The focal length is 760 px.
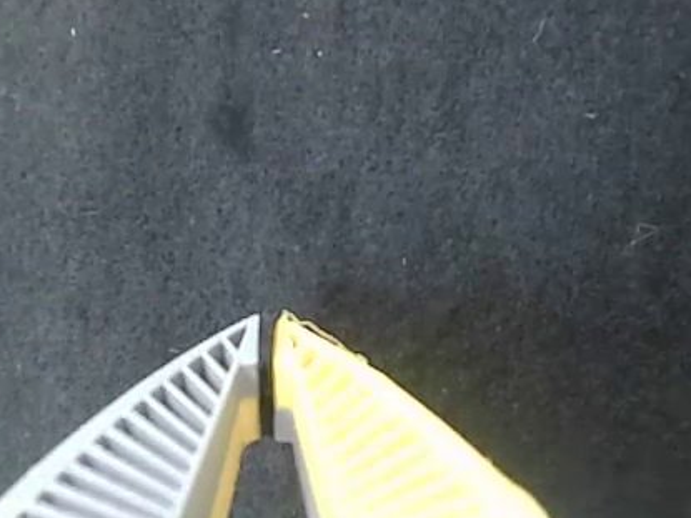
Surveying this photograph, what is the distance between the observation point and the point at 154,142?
0.504 ft

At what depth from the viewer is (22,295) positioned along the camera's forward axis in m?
0.155

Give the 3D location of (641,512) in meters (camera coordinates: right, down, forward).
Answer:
(0.055, 0.047, 0.146)

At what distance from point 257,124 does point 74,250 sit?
1.82 inches

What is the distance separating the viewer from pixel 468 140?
14.9 centimetres

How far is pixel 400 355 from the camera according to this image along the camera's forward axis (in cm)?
15.0

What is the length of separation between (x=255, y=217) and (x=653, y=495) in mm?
91

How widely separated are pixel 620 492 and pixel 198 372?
0.271ft

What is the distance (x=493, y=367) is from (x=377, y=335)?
0.075ft

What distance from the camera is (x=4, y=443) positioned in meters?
0.155

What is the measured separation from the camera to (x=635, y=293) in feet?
0.480

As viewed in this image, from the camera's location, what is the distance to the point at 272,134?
15.2 cm

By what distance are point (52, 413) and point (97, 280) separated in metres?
0.028

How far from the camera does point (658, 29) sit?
5.74 inches

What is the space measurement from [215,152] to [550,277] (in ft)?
0.231

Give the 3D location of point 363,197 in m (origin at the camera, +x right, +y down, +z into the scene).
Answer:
(0.004, -0.012, 0.150)

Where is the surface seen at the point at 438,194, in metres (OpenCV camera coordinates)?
(0.018, -0.013, 0.149)

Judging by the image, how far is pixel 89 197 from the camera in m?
0.155
